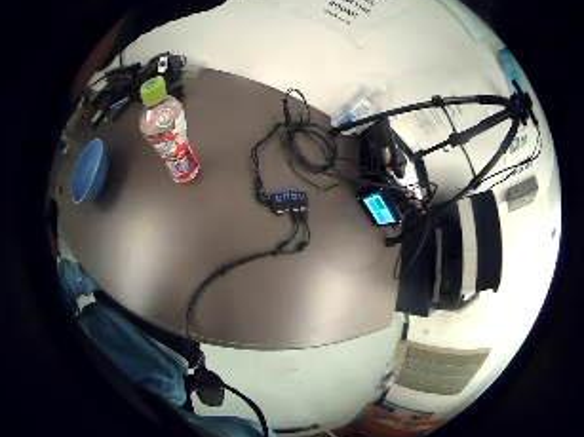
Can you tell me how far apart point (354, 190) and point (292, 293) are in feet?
1.068

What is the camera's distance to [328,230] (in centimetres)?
34.6

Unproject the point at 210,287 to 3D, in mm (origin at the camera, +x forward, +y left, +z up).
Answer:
(241, 158, -135)

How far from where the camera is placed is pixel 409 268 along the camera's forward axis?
14.96 inches

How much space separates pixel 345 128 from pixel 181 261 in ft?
1.744

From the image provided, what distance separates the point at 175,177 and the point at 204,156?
3.37 inches

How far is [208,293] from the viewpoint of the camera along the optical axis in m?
0.237

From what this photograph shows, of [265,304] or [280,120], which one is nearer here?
[265,304]

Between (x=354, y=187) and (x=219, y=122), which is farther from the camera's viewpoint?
(x=354, y=187)

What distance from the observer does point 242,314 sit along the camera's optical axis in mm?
248

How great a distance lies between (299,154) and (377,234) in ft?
1.087

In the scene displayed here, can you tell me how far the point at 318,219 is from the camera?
344 mm

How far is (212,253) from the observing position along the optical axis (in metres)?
0.254

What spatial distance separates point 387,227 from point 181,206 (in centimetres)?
56.9

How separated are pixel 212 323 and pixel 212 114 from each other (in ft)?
1.608

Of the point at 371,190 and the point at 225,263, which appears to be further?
the point at 371,190

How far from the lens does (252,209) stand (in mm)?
297

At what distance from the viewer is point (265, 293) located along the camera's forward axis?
0.272m

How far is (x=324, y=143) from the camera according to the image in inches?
15.65

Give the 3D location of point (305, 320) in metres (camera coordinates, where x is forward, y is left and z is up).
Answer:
(0.285, -0.027, -0.231)

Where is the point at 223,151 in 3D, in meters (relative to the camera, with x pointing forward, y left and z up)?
(0.294, 0.161, 0.154)
